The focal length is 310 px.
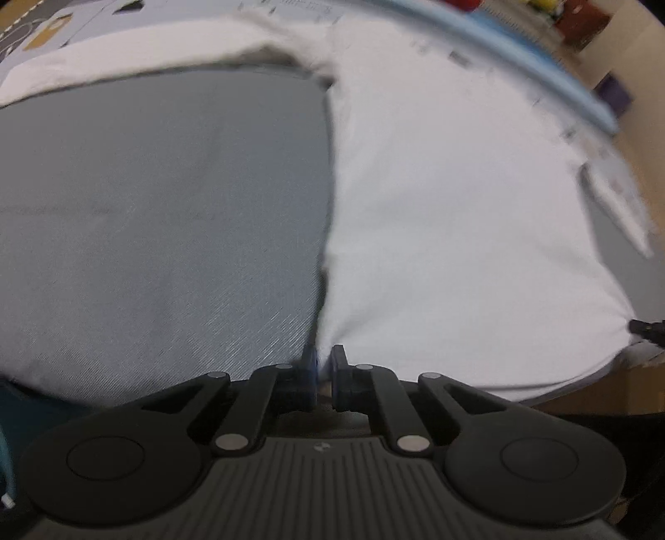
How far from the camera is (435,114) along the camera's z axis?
0.948ft

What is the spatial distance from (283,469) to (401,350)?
5.01 inches

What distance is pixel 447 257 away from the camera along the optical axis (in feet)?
0.646

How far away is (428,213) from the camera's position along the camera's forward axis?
20.7 centimetres

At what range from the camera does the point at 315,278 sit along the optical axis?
0.602 ft

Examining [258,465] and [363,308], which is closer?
[258,465]

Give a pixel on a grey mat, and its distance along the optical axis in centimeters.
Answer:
[158,216], 17.2 centimeters

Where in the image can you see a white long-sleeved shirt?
(449, 216)

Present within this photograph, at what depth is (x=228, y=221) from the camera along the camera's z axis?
184 mm

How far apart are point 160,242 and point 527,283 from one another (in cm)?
26.5

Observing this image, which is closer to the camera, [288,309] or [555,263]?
[288,309]

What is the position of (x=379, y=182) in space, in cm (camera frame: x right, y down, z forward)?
(3.8, -6.6, 20.6)

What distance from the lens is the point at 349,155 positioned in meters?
0.228

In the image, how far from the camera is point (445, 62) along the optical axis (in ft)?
1.212

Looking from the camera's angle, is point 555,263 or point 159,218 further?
point 555,263

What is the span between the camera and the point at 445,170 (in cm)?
22.9

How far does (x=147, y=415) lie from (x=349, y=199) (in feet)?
0.583

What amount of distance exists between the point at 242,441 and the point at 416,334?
0.133 m

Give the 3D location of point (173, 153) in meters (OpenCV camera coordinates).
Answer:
(-0.109, -0.090, 0.190)
